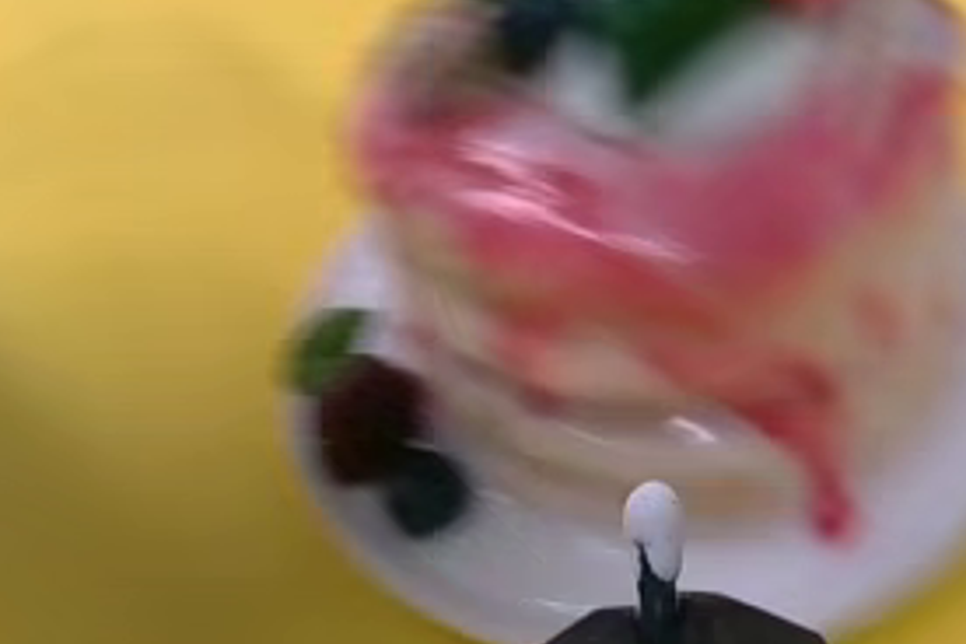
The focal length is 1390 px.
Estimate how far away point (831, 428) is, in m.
0.190
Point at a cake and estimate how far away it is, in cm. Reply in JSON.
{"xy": [659, 138], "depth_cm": 16.6}
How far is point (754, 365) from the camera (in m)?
0.179
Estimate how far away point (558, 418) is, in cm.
19.4
